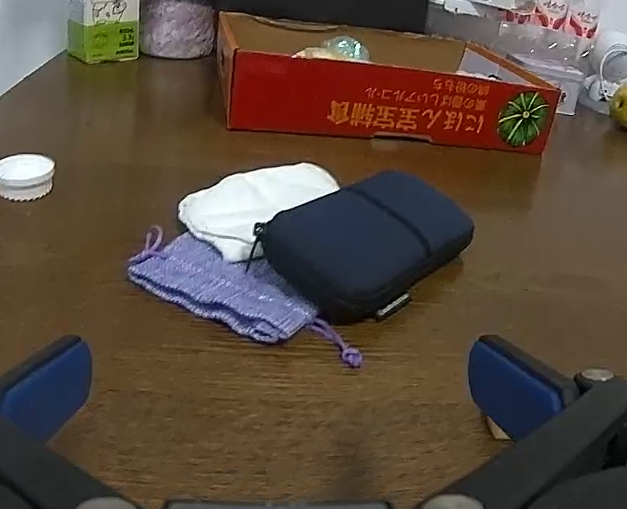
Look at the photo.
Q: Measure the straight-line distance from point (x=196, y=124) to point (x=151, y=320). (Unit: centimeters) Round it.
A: Approximately 29 cm.
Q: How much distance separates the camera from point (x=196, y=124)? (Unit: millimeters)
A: Approximately 515 mm.
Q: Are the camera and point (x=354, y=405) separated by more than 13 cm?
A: Yes.
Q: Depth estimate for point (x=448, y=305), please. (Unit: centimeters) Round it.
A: Approximately 32 cm.
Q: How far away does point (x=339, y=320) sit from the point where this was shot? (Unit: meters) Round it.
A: Approximately 0.29 m.
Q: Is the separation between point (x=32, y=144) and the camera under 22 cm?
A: No.
